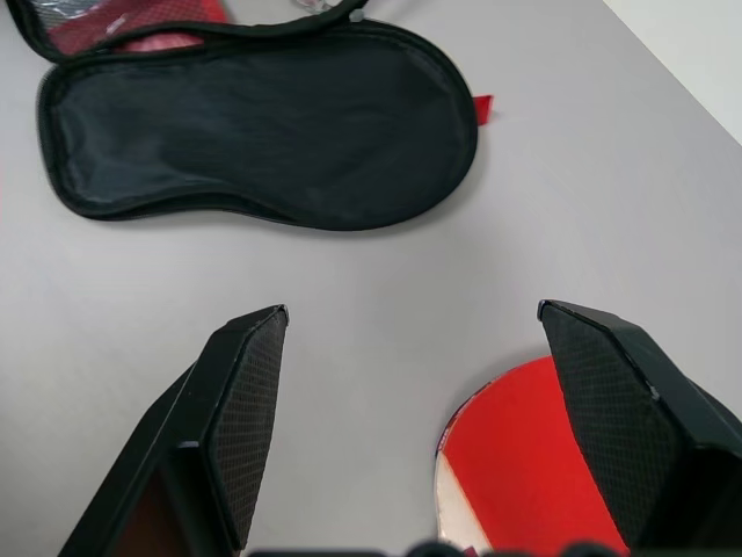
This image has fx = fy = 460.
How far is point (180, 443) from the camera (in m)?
0.060
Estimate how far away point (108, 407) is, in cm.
21.6
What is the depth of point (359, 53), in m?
0.318
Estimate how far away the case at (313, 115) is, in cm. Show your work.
Physical size ≈ 27.4 cm
Edge pixels: (38, 115), (475, 115)
Size in the image = 475 - 38 = 437 px
Distance = focal length · physical size / size in the image = 460 · 27.4 / 437 = 28.8 cm
